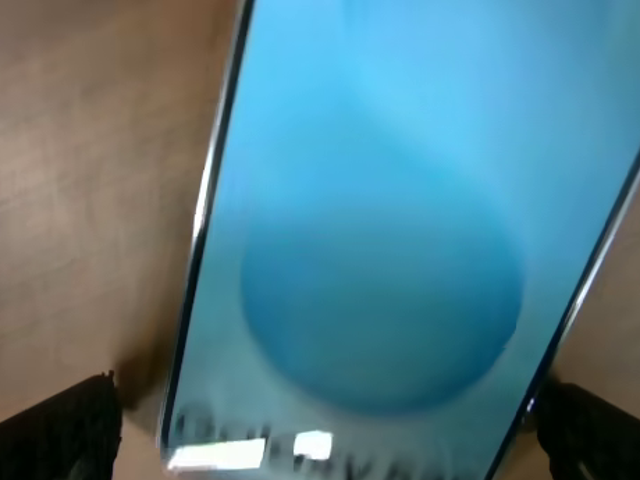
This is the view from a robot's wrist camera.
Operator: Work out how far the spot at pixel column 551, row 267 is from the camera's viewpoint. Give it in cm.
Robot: 8.0 centimeters
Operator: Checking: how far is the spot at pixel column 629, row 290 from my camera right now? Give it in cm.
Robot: 8.8 centimeters
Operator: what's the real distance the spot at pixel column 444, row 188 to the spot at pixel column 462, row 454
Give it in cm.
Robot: 5.6 centimeters
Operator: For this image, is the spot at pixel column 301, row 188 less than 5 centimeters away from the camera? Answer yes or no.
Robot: no
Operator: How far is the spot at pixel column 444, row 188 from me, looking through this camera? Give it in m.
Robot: 0.077 meters
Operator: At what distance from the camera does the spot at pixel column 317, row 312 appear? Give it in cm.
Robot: 8.5 centimeters
